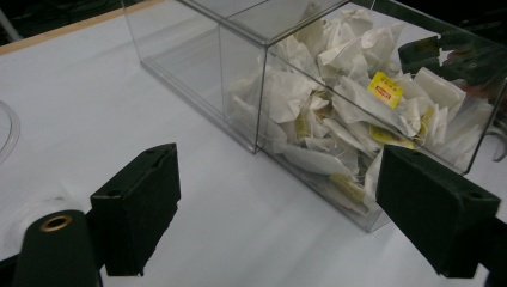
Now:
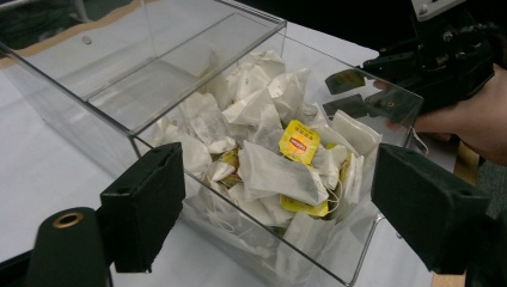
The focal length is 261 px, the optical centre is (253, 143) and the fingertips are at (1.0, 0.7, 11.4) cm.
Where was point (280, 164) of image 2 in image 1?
[374, 99]
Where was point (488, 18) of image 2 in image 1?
out of view
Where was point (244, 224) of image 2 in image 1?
[339, 146]
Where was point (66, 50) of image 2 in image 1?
[159, 11]
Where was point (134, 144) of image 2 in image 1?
[266, 56]
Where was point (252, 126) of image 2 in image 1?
[343, 71]
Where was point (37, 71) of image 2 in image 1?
out of view
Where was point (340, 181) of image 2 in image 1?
[423, 126]
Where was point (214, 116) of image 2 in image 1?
[308, 60]
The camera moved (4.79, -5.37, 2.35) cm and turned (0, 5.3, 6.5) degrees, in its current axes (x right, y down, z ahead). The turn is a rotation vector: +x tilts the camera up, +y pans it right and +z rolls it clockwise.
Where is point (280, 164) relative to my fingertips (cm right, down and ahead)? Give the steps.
Same point in image 1: (374, 99)
Lens distortion: small
Corrected for the turn = (374, 99) rotated by (0, -5.3, -6.5) degrees = (340, 89)
Parallax in y = 89 − 164 = -75 px
Pixels from centre = 89 − 143 = -54 px
Depth = (focal length × move down − pixels from centre × move ahead) / parallax = (261 × (-5.37) − (-54) × 2.35) / (-75) = (-1401.57 − (-126.9)) / (-75) = -1274.67 / (-75) = 17.0 cm
Right of the camera = (x − centre x) × depth / focal length = (280 − 253) × 17.0 / 261 = 1.8 cm
Down from the camera = (y − centre y) × depth / focal length = (164 − 143) × 17.0 / 261 = 1.4 cm
From the fingertips = (right, down, depth) − fingertips = (1.8, 1.4, 17.0) − (1.0, 0.7, 11.4) = (0.8, 0.7, 5.6) cm
Between the fingers? no
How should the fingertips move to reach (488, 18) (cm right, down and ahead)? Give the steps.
Same point in image 1: out of view, so can't triangulate
Depth ≈ 18.9 cm
Right of the camera ≈ 17.2 cm
Down from the camera ≈ -9.2 cm
From the fingertips = (right, down, depth) − fingertips = (17.2, -9.2, 18.9) − (1.0, 0.7, 11.4) = (16.2, -9.9, 7.5) cm
Between the fingers? no
